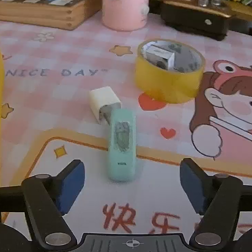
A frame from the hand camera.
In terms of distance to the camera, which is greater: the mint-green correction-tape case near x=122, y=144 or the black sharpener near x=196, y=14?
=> The black sharpener is farther.
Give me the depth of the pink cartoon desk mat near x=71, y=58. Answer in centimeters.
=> Somewhere near 36.9 centimeters.
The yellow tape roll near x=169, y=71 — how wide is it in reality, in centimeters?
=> The yellow tape roll near x=169, y=71: about 8.3 centimeters.
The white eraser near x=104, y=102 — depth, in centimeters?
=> About 26.4 centimeters.
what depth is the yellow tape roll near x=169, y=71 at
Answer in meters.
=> Around 0.298 meters.
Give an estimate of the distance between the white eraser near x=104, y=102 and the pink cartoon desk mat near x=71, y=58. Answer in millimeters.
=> Somewhere around 139 millimeters.
